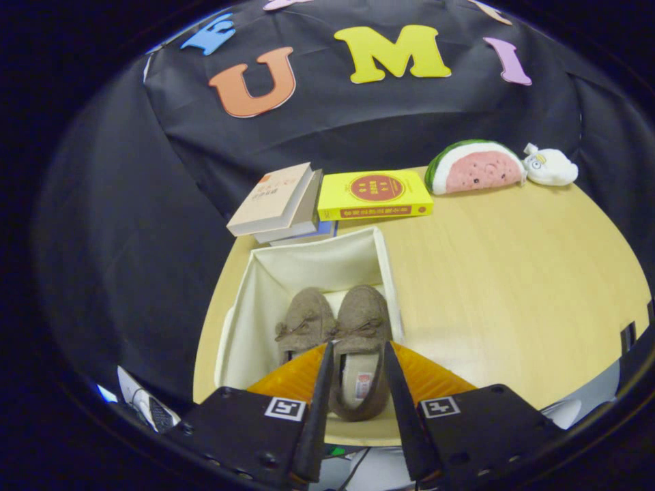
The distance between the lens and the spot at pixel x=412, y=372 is 3.5 inches.
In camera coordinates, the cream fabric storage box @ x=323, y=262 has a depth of 12.2 inches.
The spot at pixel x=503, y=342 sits 8.8 inches from the camera.
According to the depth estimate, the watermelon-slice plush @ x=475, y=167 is 16.6 inches from the camera.
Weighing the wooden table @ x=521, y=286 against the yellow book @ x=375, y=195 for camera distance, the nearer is the wooden table.
